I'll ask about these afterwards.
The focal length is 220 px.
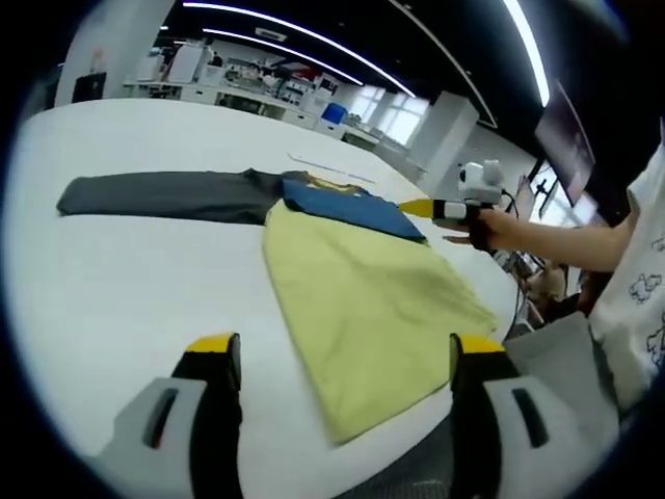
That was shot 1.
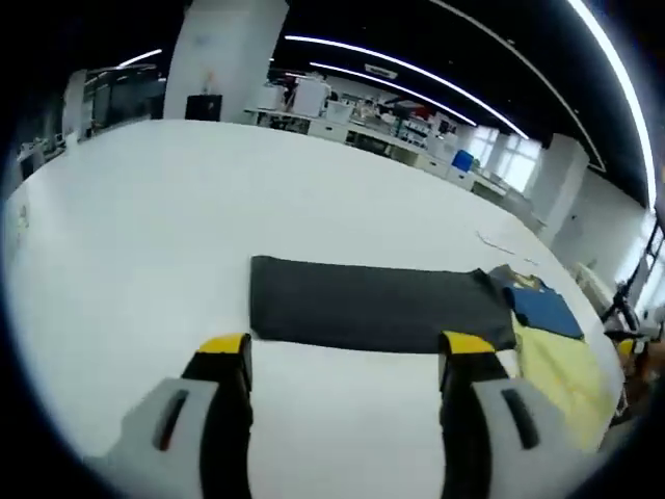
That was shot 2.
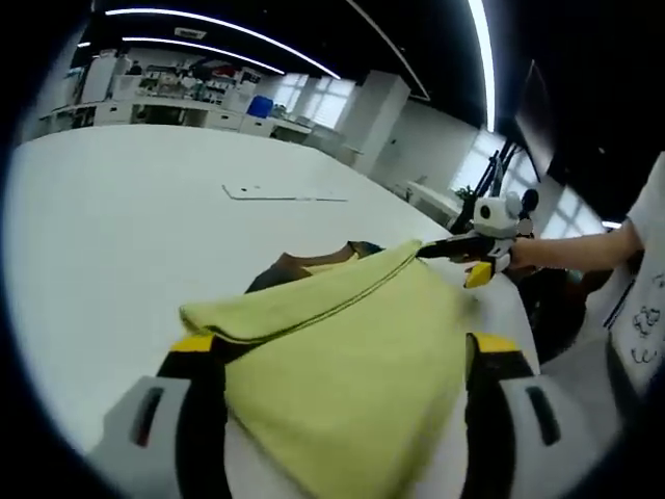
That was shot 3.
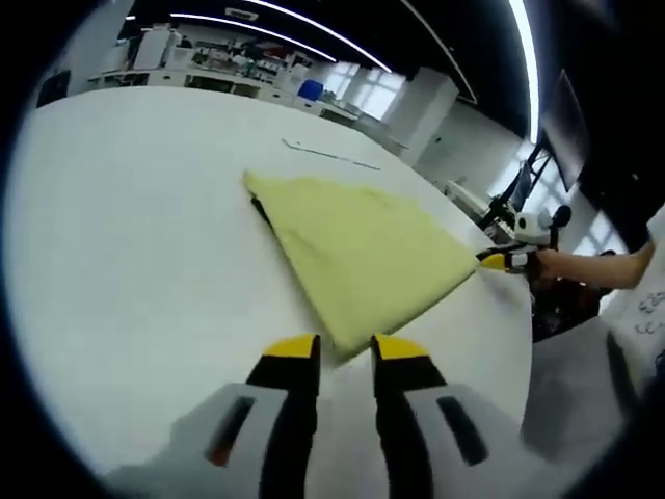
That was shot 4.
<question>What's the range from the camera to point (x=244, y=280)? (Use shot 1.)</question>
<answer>18.7 centimetres.</answer>
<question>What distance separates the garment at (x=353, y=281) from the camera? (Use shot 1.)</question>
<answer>Close to 25.4 centimetres.</answer>
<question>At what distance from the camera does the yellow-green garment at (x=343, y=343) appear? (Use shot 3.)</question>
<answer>Roughly 16.4 centimetres.</answer>
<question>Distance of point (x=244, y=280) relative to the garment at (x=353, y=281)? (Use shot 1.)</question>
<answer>That's roughly 12.4 centimetres.</answer>
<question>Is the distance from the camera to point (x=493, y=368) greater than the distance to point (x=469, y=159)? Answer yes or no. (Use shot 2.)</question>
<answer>No.</answer>
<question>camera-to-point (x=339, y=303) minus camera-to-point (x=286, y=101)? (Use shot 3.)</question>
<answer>Roughly -558.9 centimetres.</answer>
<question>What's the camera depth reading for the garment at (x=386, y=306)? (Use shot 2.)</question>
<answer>I'd estimate 20.7 centimetres.</answer>
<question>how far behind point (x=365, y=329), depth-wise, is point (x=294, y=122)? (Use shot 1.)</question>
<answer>Estimated 195.9 centimetres.</answer>
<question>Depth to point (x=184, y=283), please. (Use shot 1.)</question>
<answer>Depth: 14.9 centimetres.</answer>
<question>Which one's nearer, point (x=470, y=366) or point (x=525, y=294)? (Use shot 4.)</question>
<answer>Should be point (x=470, y=366).</answer>
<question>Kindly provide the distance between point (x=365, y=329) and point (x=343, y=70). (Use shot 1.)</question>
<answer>roughly 757.7 centimetres</answer>
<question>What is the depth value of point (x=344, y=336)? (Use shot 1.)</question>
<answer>18.8 centimetres or so.</answer>
